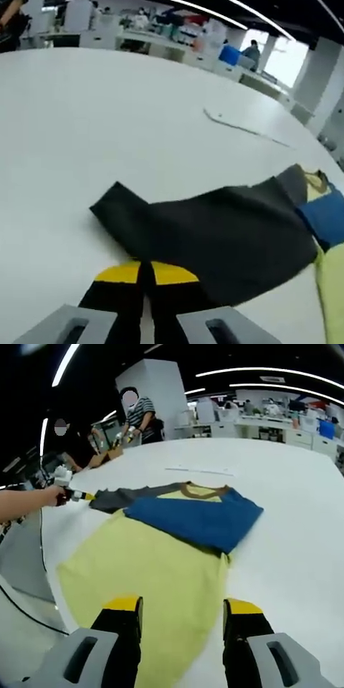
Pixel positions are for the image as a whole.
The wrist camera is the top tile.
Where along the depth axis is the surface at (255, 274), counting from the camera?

It's roughly 15.0 cm from the lens.

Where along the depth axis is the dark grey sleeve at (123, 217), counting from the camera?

It's roughly 14.9 cm from the lens.

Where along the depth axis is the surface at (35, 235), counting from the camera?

It's roughly 12.5 cm from the lens.

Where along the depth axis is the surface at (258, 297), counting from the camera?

It's roughly 13.8 cm from the lens.

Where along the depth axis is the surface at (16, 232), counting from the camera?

It's roughly 11.8 cm from the lens.

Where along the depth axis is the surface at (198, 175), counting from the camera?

It's roughly 22.2 cm from the lens.

